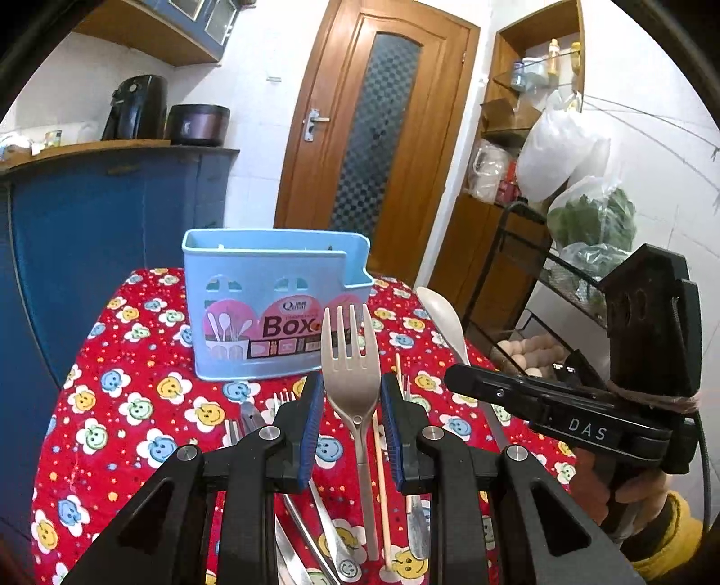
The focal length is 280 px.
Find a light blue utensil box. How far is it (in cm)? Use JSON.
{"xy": [270, 311], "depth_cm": 24.2}
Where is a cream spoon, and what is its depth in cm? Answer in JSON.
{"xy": [443, 317], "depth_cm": 17.6}
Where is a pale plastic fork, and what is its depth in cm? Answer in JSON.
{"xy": [349, 365], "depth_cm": 12.4}
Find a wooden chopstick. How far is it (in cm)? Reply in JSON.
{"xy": [381, 473], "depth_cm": 20.8}
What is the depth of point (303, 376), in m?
0.298
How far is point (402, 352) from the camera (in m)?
0.378
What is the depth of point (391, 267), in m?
1.610
